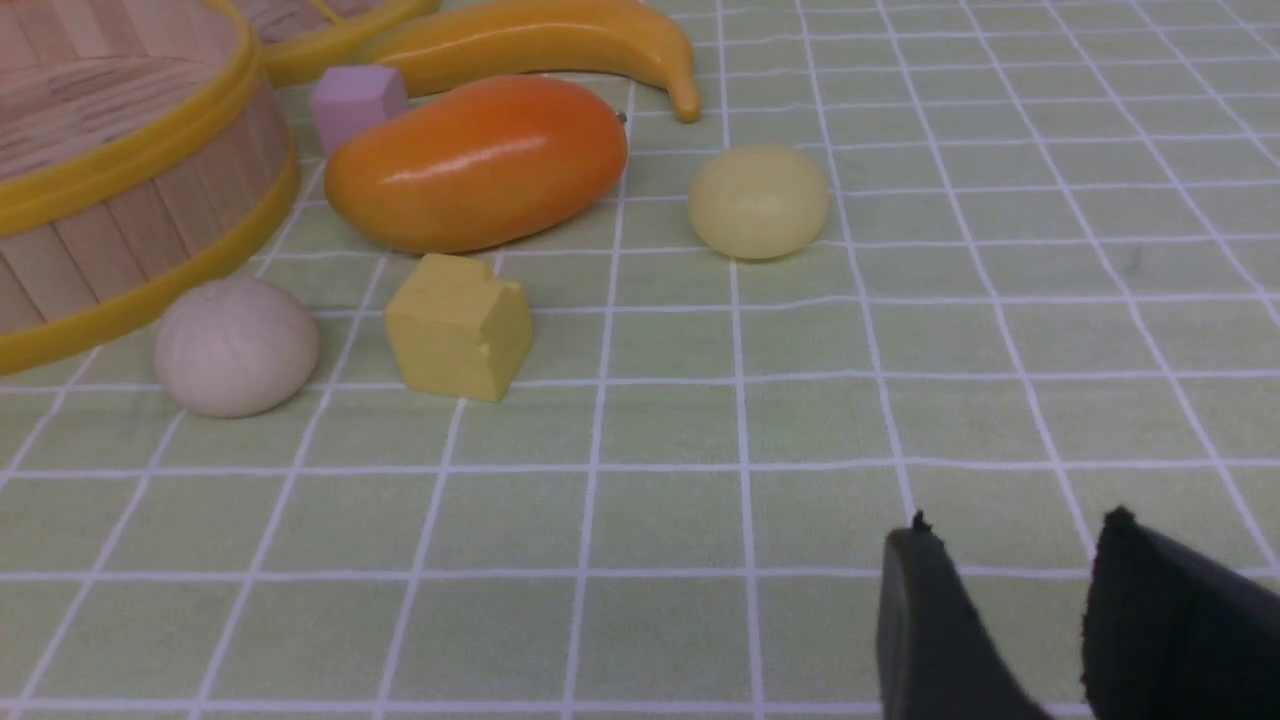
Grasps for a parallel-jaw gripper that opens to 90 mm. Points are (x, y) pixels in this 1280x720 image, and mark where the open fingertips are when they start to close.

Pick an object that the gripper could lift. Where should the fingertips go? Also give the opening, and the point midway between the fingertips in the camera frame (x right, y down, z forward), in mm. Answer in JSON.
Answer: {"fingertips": [[389, 426], [530, 285]], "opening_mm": 82, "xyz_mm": [-69, -9, 324]}

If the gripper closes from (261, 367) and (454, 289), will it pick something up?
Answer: No

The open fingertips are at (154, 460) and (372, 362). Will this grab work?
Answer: No

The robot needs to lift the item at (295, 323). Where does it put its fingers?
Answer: [[138, 413], [349, 327]]

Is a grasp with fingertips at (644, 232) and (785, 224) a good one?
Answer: No

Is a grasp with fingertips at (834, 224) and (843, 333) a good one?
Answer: No

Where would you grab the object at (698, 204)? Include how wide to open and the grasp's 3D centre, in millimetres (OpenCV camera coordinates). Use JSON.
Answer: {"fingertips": [[679, 243], [837, 213]], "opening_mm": 67, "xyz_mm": [41, -60, 368]}

